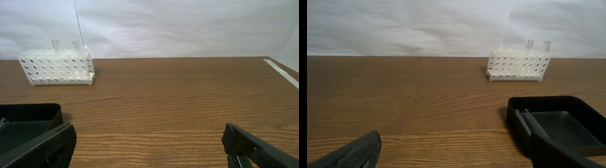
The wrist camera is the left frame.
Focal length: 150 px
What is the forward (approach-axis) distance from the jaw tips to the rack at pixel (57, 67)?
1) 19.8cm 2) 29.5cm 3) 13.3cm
2

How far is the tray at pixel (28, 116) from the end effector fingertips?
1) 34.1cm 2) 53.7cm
1

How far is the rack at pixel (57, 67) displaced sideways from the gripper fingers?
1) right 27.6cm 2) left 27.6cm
2

